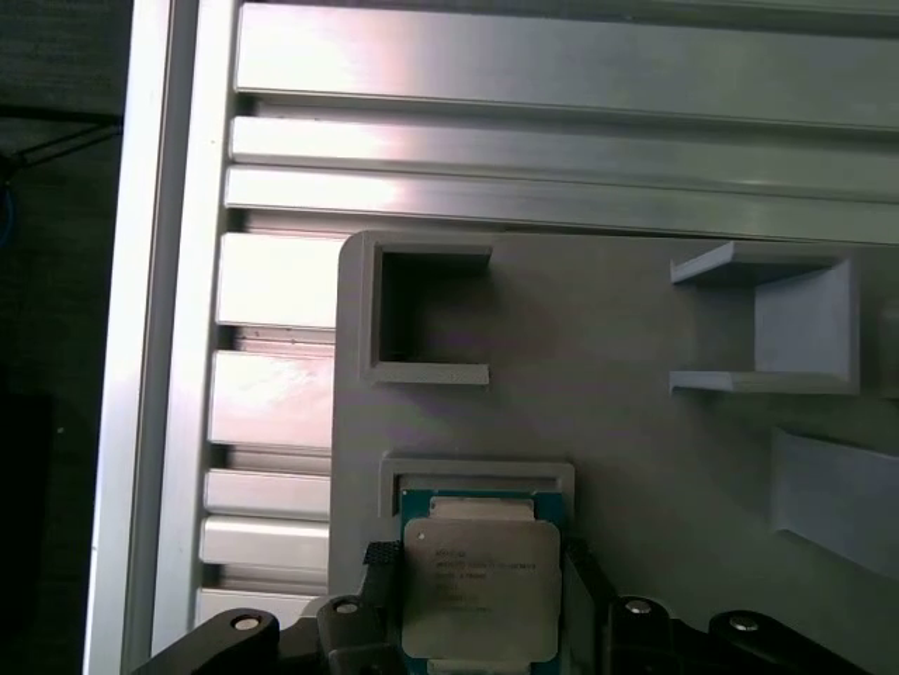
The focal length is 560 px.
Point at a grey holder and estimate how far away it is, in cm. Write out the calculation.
Position in the image: (804, 288)
Edges: (764, 391), (766, 251)
Span in the image = √((766 − 764)² + (391 − 251)²) = 140 px
Physical span ≈ 3.6 cm
Depth = focal length × physical span / span in the image = 560 × 3.6 / 140 = 14.4 cm
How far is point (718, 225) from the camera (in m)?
0.186
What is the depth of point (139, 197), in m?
0.188
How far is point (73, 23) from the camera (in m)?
1.075
